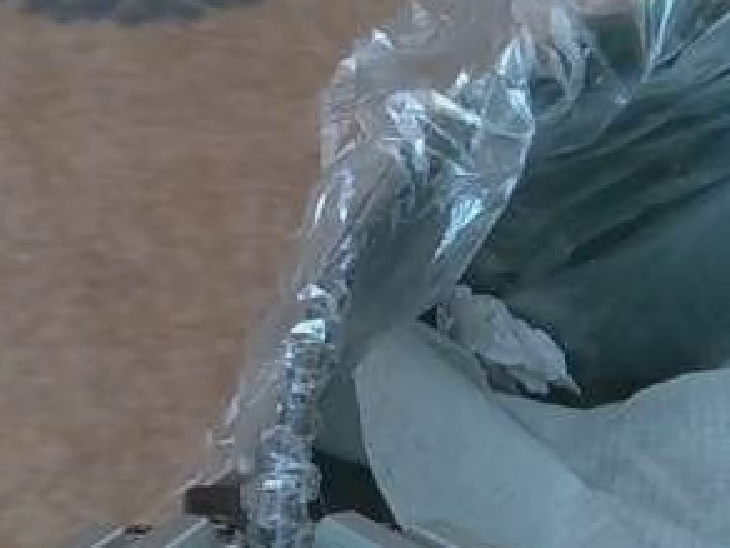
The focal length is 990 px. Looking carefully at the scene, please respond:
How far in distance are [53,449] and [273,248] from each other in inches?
6.80

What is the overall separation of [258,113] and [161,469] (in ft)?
0.782

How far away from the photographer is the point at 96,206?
545 mm

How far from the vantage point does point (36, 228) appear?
52.5 cm

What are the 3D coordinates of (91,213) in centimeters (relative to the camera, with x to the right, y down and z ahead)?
(-15.4, -3.4, 54.1)

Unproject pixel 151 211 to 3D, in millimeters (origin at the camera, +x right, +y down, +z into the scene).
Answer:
(-122, -36, 555)

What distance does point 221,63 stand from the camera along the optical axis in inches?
24.53

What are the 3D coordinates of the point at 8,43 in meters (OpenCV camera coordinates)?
(-0.217, -0.141, 0.578)

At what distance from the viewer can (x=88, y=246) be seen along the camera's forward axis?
1.742ft

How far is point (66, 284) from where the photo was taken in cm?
51.6

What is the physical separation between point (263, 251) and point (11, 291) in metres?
0.145

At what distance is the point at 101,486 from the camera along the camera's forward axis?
0.471 metres

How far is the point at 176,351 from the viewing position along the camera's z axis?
51.9cm

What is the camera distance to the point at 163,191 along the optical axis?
0.564m

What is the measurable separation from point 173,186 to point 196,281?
63 millimetres

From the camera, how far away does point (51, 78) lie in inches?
22.68
